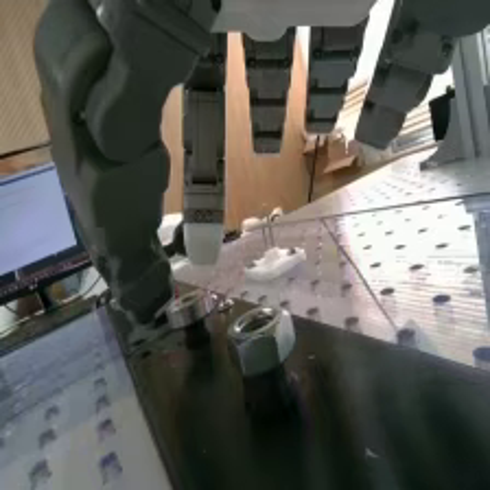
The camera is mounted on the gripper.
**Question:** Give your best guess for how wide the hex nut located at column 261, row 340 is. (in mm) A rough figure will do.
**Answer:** 18 mm

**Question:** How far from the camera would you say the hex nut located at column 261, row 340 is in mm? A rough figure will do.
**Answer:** 83 mm

